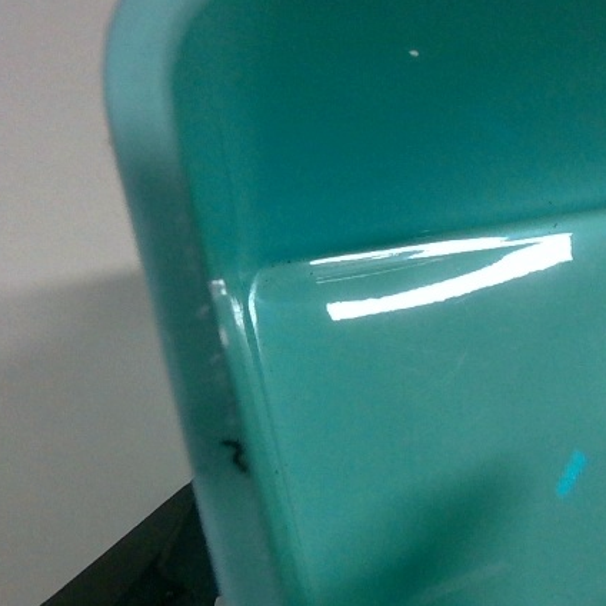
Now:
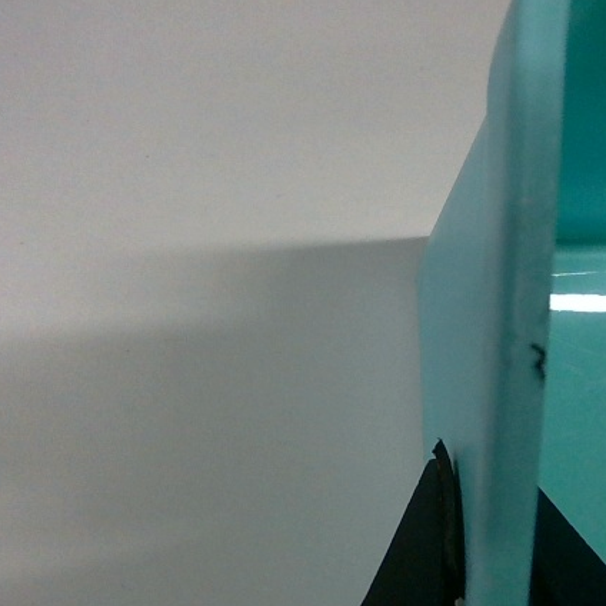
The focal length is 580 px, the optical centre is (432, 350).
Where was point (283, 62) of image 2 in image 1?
[56, 107]
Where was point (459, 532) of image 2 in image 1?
on the gripper
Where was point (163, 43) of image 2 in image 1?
out of view
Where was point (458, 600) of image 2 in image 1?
on the gripper
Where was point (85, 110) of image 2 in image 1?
out of view
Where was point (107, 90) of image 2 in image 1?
out of view
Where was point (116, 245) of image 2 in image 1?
out of view
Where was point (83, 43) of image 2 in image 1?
out of view
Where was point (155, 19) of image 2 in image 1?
out of view
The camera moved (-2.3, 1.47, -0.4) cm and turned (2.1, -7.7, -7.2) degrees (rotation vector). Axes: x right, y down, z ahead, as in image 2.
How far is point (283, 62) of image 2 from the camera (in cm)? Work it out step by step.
Match in image 1: (56, 107)
Lens distortion: small
Corrected for the turn = (56, 107) rotated by (-2.1, 7.7, 7.2) degrees = (191, 111)
Parallax in x = 191 - 283 = -92 px
Pixels from centre = 191 - 432 = -241 px
Depth = (focal length * move right - pixels from centre * move ahead) / parallax = (580 * (-2.3) - (-241) * (-0.4)) / (-92) = (-1334 - 96.4) / (-92) = -1430.4 / (-92) = 15.5 cm
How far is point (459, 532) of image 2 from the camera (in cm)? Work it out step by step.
Match in image 1: it moves with the camera, so can't triangulate
Depth: about 7.8 cm
